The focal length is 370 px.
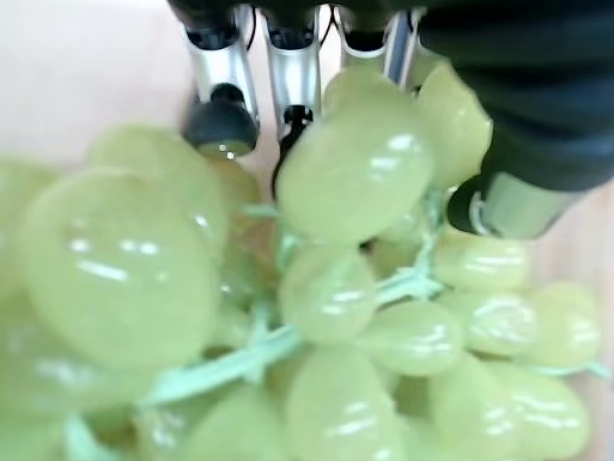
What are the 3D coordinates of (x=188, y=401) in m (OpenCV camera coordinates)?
(-0.029, 0.043, 0.095)

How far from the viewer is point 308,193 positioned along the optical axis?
0.342 feet

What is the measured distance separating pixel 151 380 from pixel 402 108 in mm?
93

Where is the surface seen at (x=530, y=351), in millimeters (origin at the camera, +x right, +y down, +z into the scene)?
(71, 38, 111)

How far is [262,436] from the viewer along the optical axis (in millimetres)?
90

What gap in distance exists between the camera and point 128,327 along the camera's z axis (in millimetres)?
84

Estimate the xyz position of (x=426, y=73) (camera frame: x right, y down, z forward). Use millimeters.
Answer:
(43, -56, 133)

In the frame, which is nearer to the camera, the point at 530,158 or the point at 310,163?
the point at 530,158

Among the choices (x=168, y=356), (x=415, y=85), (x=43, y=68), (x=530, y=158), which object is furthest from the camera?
(x=43, y=68)

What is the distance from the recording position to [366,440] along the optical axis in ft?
0.29

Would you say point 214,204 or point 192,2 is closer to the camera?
point 192,2

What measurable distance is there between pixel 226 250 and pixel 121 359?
0.04m

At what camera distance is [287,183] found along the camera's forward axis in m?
0.11

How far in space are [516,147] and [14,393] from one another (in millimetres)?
115

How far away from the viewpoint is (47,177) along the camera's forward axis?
0.10 m

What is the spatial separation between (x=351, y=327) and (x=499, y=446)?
51 millimetres

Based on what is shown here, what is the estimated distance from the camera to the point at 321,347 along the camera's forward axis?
102 mm

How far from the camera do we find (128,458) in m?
0.09

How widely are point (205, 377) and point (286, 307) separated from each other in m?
0.03

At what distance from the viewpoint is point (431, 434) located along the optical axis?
0.315 feet

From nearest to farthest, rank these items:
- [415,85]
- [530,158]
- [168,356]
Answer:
1. [530,158]
2. [168,356]
3. [415,85]

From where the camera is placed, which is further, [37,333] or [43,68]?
[43,68]

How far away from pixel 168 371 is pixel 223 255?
0.03 m
